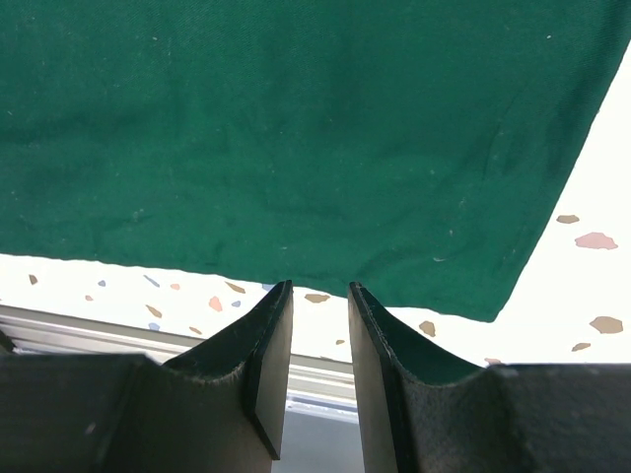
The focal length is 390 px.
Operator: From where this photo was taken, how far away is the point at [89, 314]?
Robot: Approx. 36.3 cm
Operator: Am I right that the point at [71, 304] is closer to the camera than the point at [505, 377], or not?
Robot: No
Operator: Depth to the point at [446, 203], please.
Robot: Approx. 19.6 cm
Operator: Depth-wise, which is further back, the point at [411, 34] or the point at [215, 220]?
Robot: The point at [215, 220]
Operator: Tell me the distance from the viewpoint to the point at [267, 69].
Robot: Approx. 17.1 cm
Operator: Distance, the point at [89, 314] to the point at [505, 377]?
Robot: Approx. 41.0 cm
